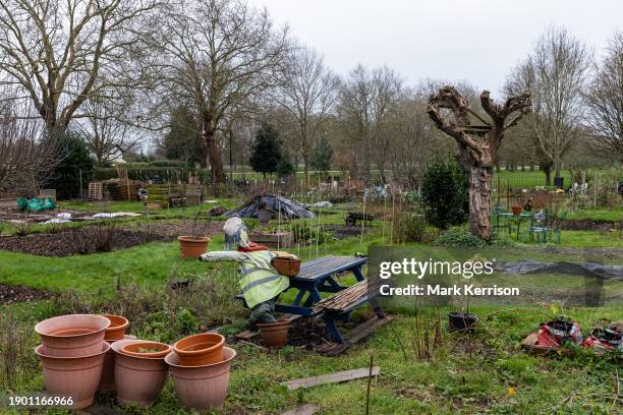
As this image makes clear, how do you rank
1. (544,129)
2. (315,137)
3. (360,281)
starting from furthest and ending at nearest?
1. (315,137)
2. (544,129)
3. (360,281)

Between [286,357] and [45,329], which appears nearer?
[45,329]

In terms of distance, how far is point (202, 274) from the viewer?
7.59 meters

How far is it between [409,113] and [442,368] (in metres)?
21.2

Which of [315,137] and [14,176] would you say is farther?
[315,137]

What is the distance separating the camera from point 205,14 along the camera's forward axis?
83.0 ft

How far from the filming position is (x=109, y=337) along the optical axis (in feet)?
13.8

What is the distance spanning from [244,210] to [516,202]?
8.68 metres

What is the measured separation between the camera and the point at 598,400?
374 centimetres

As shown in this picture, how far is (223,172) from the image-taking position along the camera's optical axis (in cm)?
2819

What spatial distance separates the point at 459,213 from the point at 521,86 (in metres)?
21.1

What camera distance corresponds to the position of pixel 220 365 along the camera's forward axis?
362cm

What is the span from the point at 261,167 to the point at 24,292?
24226 mm

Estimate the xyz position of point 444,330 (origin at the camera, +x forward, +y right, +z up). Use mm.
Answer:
(5344, 1352, -1248)

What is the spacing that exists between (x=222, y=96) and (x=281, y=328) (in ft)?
74.5

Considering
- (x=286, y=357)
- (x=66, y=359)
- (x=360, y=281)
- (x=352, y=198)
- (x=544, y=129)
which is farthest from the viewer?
(x=544, y=129)

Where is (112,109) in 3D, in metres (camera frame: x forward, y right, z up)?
(22.67, -8.59, 4.24)

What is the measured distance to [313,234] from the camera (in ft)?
36.7

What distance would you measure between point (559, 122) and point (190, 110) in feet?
62.4

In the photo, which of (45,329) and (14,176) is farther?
(14,176)

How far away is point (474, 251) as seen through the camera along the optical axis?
9148 mm

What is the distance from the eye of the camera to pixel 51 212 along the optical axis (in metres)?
17.9

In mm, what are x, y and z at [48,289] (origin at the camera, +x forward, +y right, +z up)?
(7113, -3564, -1110)
